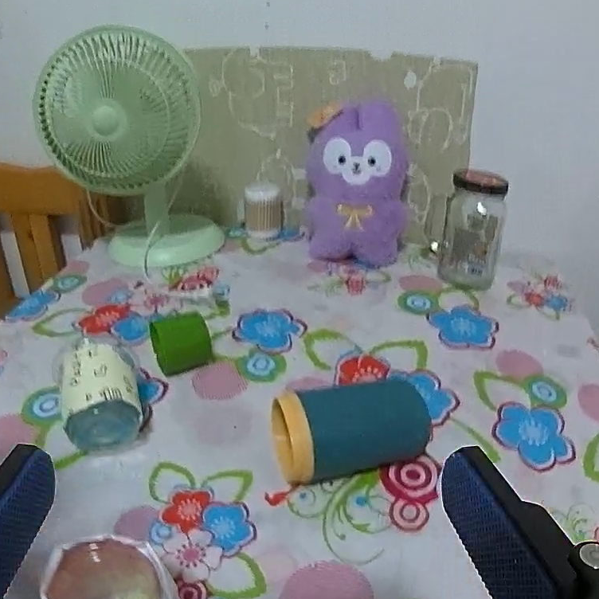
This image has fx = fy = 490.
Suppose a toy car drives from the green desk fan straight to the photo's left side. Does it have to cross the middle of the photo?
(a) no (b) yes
a
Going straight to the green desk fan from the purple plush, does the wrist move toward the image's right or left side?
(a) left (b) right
a
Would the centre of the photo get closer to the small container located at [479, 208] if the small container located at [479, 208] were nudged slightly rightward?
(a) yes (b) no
b
